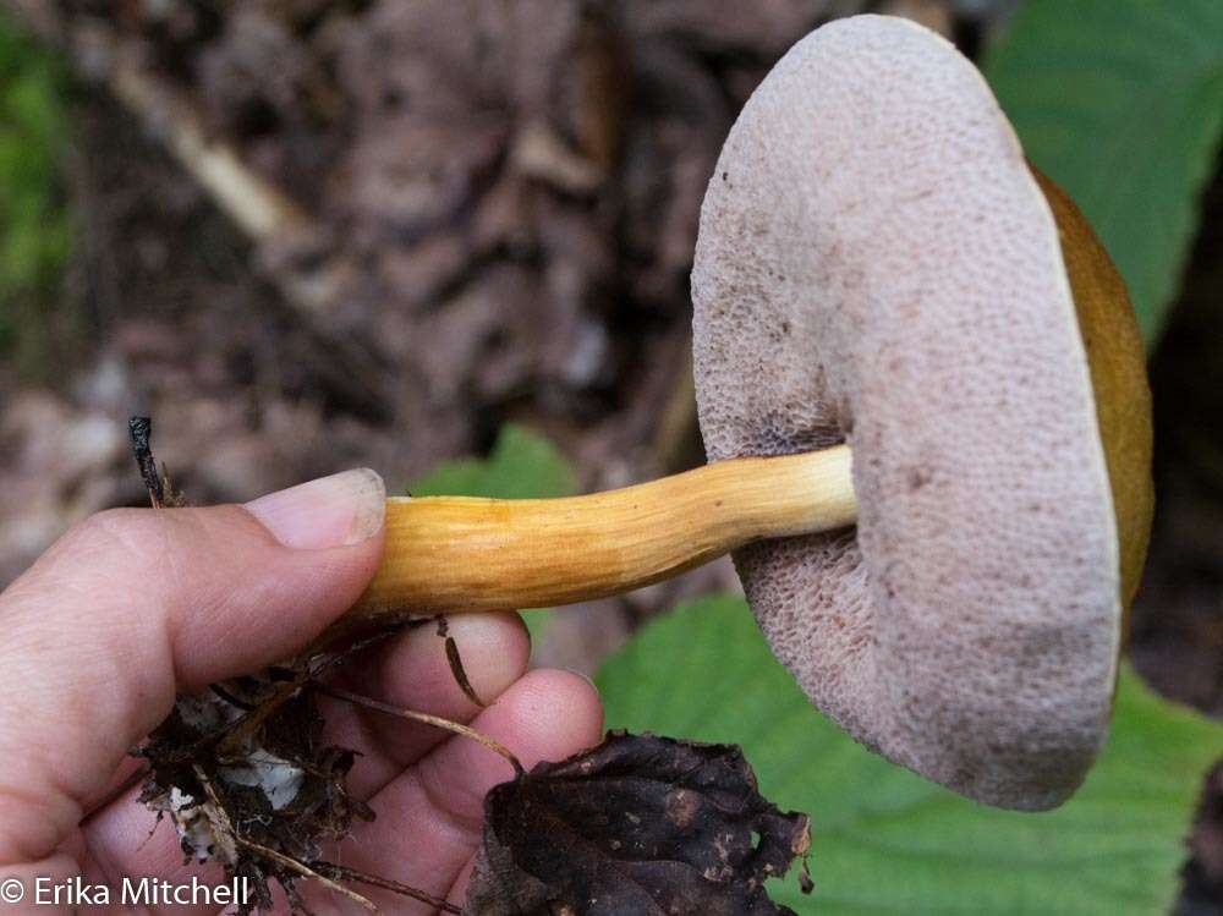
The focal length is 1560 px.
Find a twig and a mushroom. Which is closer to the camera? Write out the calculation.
Twig: pixel (428, 720), depth ≈ 18.4 cm
Mushroom: pixel (879, 426), depth ≈ 15.0 cm
Compare the depths: 15.0 < 18.4
Answer: mushroom
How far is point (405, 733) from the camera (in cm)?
20.7
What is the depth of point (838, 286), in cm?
15.2
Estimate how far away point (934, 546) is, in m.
0.146
